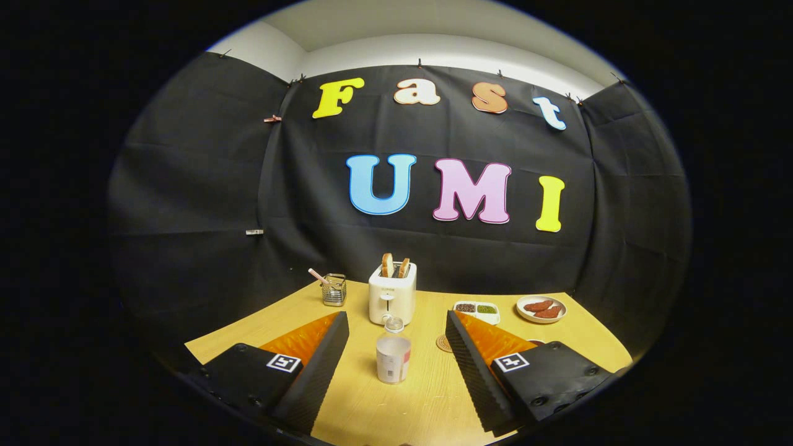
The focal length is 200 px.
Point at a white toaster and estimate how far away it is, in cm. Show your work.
Pixel: (392, 292)
Endpoints: (369, 292), (415, 294)
Apparent size = √((415 − 369)² + (294 − 292)²) = 46 px
Physical size ≈ 11.8 cm
Distance = focal length × physical size ÷ apparent size = 200 × 11.8 ÷ 46 = 51.3 cm
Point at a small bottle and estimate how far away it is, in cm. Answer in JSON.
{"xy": [392, 341], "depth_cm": 27.2}
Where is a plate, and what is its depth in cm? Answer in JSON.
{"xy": [530, 299], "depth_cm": 61.9}
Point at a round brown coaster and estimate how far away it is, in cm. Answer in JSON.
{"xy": [444, 347], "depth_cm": 41.0}
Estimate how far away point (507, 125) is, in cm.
78.4
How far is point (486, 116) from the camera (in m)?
0.792
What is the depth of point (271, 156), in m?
0.890
